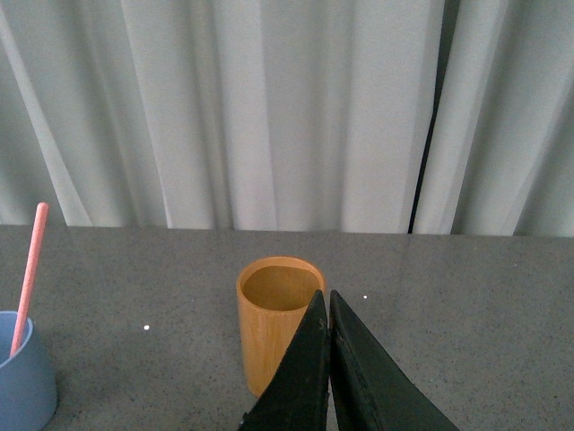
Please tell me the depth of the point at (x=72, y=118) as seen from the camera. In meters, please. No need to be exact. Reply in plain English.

Somewhere near 0.54 meters.

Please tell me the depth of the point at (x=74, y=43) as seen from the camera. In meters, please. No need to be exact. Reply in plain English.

Somewhere near 0.50 meters.

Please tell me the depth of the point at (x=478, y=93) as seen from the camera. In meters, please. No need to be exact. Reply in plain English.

Somewhere near 0.49 meters.

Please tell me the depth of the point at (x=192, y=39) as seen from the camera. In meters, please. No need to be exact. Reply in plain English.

Somewhere near 0.50 meters.

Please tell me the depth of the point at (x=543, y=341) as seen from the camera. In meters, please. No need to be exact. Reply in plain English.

Somewhere near 0.42 meters.

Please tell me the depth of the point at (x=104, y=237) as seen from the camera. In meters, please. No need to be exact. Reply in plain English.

Somewhere near 0.62 meters.

